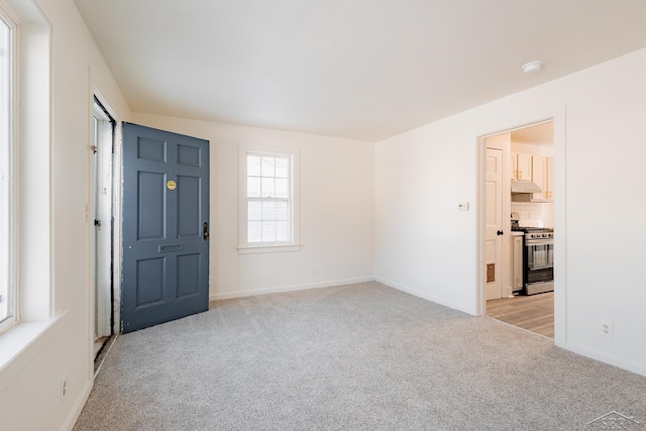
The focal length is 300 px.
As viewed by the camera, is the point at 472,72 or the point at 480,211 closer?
the point at 472,72

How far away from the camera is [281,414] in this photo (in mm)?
1831

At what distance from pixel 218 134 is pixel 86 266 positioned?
105 inches

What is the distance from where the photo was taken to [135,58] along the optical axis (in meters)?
2.48

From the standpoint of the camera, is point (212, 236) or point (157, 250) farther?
point (212, 236)

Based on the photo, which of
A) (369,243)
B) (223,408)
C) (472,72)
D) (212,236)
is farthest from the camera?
(369,243)

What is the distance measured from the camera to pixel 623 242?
7.84 feet

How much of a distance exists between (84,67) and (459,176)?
3.78 metres

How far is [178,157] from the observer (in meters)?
3.51

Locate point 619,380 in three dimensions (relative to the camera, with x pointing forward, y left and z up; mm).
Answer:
(2201, -2141, -1189)

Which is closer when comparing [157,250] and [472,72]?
[472,72]

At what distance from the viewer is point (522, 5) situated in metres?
1.82

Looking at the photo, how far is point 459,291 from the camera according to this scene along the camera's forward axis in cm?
380

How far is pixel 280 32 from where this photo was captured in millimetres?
2125

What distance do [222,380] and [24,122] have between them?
1.93 metres

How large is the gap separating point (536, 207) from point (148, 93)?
21.2ft

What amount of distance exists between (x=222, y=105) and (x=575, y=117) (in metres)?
3.53

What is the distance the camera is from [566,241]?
272 centimetres

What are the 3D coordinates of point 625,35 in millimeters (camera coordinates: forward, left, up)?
(2115, -2100, 1248)

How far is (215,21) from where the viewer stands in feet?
6.57

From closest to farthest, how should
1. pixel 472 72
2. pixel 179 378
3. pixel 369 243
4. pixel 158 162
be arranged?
pixel 179 378 < pixel 472 72 < pixel 158 162 < pixel 369 243

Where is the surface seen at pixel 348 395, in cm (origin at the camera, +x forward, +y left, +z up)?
(202, -17, -119)

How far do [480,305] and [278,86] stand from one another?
3.34 metres
